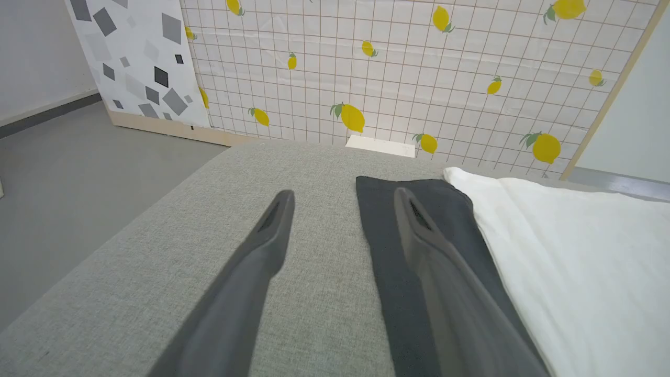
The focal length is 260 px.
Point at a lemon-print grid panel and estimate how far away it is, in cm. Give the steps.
Location: (398, 68)
Edge pixels: (204, 89), (611, 89)
Span in the image = 611 - 204 = 407 px
Real span ≈ 124.1 cm
Distance = focal length · real span / span in the image = 260 · 124.1 / 407 = 79.3 cm
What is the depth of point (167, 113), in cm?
107.0
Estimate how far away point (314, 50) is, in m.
0.775
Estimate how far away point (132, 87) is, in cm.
103.6
